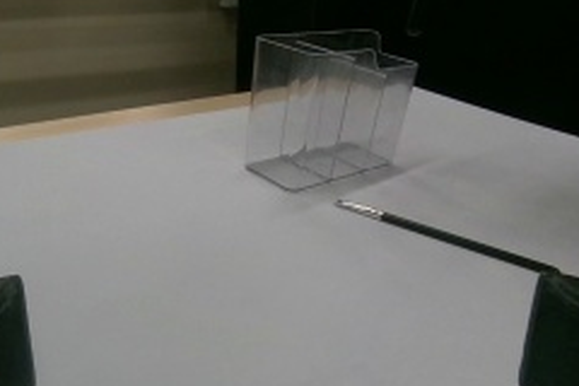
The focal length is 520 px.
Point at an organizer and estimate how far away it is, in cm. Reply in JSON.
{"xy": [331, 85], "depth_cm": 35.2}
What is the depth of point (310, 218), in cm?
35.4
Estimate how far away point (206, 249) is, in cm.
31.0
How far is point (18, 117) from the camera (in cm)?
153.1
